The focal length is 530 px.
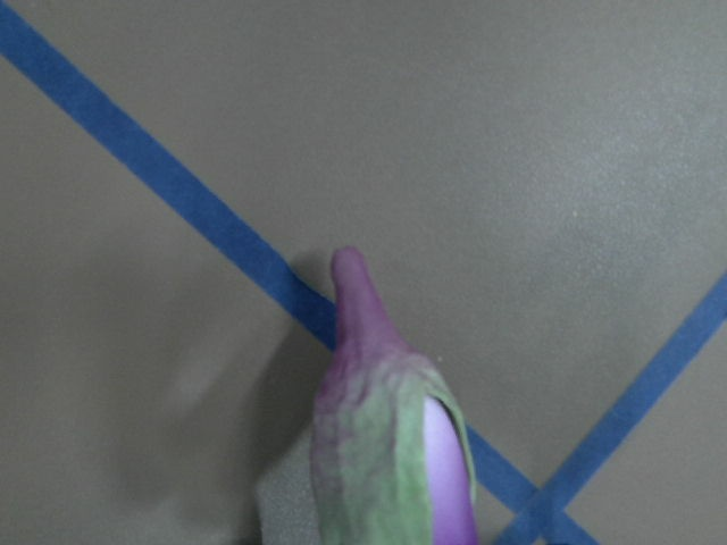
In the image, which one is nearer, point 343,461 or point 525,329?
point 343,461

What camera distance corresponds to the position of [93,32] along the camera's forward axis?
0.132m

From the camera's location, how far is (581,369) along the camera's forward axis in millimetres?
151

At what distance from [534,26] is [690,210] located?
6.9 cm

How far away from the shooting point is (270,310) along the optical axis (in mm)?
141

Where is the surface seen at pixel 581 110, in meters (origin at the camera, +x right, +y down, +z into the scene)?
(0.060, -0.045, 0.145)

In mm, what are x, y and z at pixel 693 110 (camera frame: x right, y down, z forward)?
(93, -47, 149)

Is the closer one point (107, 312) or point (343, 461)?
point (343, 461)

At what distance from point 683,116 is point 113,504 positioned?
0.190 m

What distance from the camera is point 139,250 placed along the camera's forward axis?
13.7 centimetres

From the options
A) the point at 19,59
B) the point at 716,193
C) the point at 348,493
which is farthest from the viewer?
the point at 716,193

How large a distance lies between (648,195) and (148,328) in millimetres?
142

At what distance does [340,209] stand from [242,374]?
2.03 inches

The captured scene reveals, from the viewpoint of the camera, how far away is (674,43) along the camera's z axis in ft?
0.481

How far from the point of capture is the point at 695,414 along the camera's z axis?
0.156 meters

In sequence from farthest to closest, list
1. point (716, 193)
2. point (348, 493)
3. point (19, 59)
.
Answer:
point (716, 193)
point (19, 59)
point (348, 493)

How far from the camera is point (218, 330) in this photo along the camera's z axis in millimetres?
140

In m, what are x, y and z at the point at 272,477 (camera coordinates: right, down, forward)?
(-0.025, 0.056, 0.145)

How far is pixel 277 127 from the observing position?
0.138 meters

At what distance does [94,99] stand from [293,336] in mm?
79

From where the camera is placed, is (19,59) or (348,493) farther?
(19,59)

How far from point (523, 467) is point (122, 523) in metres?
0.112

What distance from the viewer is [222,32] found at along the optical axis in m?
0.134
